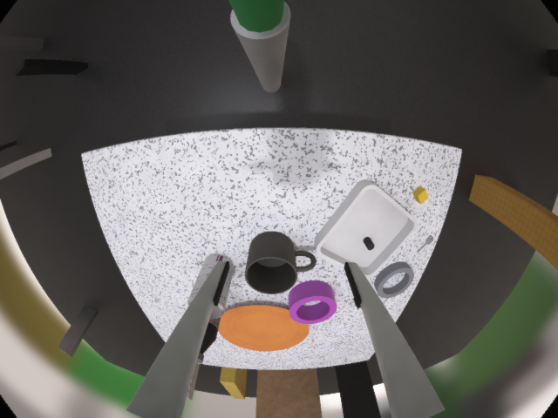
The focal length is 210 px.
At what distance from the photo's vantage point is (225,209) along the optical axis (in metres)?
0.37

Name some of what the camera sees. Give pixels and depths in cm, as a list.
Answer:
- mug [274, 270]: 41.0 cm
- block [420, 195]: 33.4 cm
- key [427, 242]: 40.7 cm
- cap [369, 243]: 37.4 cm
- tray [363, 225]: 38.1 cm
- plate [261, 328]: 52.3 cm

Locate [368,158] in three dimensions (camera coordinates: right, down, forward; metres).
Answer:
(0.153, -0.087, 0.328)

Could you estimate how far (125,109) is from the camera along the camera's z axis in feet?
2.87

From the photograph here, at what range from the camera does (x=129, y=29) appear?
2.142ft

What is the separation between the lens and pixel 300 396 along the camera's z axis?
120.0cm

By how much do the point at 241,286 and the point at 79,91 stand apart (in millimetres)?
1612

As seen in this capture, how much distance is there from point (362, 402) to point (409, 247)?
4.041 feet

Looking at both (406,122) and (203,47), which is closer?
(203,47)

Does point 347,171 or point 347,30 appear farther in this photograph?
point 347,30

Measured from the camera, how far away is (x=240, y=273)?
0.43 meters

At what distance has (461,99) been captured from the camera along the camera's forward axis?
84.2cm

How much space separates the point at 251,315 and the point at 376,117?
1055 millimetres

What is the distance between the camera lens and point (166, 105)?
0.89 m

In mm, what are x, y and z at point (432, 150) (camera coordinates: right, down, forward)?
(299, -114, 317)

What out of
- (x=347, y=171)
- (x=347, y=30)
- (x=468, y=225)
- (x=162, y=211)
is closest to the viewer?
(x=347, y=171)

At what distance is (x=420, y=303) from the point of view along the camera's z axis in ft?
5.39

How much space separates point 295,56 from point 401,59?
0.59m
